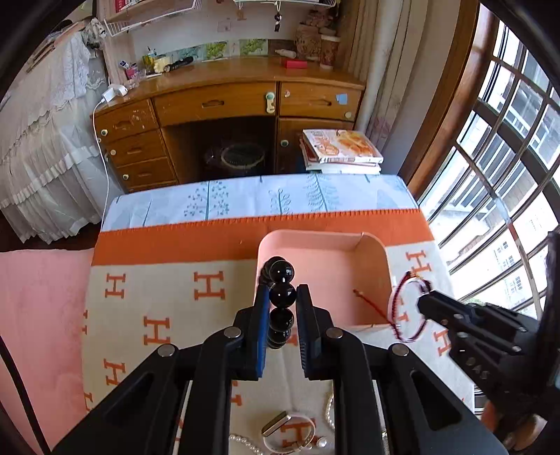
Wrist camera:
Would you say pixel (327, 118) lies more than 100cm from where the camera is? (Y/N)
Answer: N
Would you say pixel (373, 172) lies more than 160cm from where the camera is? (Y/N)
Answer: N
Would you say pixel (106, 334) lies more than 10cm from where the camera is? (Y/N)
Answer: Y
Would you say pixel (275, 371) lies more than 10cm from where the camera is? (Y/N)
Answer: Y
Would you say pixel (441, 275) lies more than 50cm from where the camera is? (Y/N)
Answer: N
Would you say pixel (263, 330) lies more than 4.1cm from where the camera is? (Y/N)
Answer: Y
